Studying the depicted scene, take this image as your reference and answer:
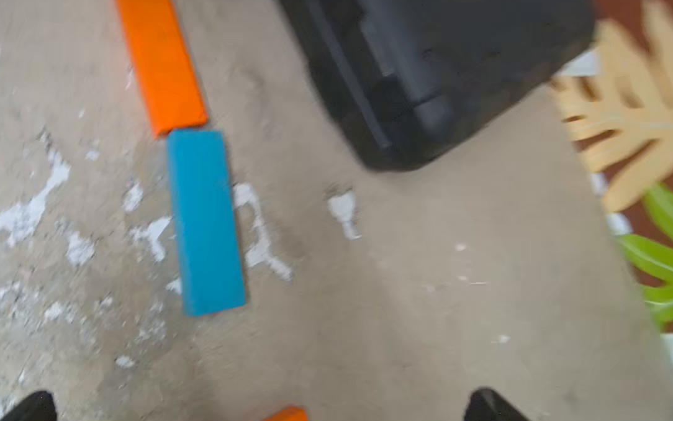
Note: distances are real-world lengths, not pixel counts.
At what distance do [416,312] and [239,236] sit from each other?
0.448 feet

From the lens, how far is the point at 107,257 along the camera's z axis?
18.8cm

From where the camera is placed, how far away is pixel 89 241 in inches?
7.24

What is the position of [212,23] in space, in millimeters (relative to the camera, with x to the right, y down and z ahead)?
(-78, -109, 246)

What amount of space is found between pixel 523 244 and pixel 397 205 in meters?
0.142

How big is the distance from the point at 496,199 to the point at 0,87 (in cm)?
36.2

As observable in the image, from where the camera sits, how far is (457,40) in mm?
255

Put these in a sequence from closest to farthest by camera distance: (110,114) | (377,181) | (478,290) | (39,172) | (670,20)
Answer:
(39,172)
(110,114)
(377,181)
(478,290)
(670,20)

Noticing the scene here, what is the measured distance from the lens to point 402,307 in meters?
0.297

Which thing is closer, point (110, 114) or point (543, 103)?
point (110, 114)

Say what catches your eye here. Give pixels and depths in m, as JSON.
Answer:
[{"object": "blue bar", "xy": [203, 224], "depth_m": 0.205}]

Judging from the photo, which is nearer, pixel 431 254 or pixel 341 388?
pixel 341 388

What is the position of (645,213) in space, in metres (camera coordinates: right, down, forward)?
(0.319, 0.000, 0.515)

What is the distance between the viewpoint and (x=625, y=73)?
480 millimetres

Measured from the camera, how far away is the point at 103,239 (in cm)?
18.8

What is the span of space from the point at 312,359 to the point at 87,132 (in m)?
0.169

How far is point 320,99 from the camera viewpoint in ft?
0.940

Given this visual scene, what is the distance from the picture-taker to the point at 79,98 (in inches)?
7.48
